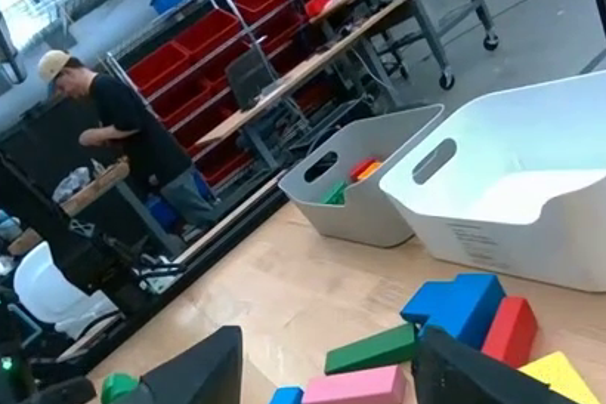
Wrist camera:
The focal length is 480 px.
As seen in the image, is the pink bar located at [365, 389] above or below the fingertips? The pink bar located at [365, 389] appears below the fingertips in the image.
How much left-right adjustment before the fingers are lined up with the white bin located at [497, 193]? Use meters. Measured left/right from the fingertips, the white bin located at [497, 193] sits 0.181 meters to the right.
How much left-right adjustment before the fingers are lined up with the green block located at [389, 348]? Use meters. Measured left/right from the fingertips, the green block located at [389, 348] sits 0.063 meters to the right.
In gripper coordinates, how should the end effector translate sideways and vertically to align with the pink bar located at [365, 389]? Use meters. The alignment correction needed for the pink bar located at [365, 389] in the gripper's own frame is 0.042 meters to the right and 0.140 meters down.
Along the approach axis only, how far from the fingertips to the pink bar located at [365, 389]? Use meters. In the pointing direction, the distance still to close between the jaws and the pink bar located at [365, 389] is 0.179 meters.
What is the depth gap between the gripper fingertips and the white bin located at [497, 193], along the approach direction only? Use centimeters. The fingertips would draw even with the white bin located at [497, 193] after a forward move of 33.7 centimeters.
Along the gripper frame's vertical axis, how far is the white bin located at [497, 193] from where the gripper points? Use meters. The up/down move of the end effector in its own frame that lines it up with the white bin located at [497, 193] is 0.039 meters down.
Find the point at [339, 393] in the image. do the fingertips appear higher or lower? In the image, the fingertips appear higher than the point at [339, 393].
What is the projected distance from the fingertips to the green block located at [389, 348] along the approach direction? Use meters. Measured along the approach axis, the fingertips are short of the green block located at [389, 348] by 0.209 meters.
